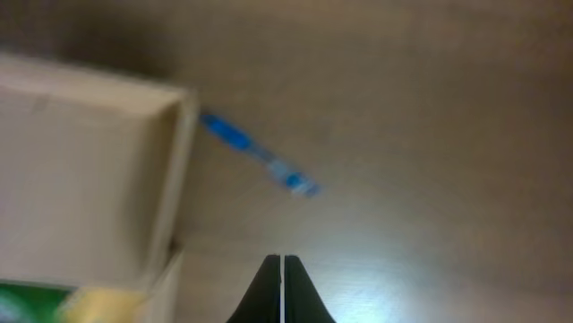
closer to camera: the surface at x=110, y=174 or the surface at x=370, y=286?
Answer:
The surface at x=110, y=174.
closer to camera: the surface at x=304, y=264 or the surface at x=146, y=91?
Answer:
The surface at x=146, y=91.
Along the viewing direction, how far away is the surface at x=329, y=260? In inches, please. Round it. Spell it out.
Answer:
Thirteen inches.
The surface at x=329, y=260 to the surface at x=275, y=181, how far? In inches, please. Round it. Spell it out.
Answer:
Four inches.
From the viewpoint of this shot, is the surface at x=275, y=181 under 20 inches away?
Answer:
Yes.
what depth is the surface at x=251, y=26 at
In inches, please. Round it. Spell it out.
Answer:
Twelve inches.
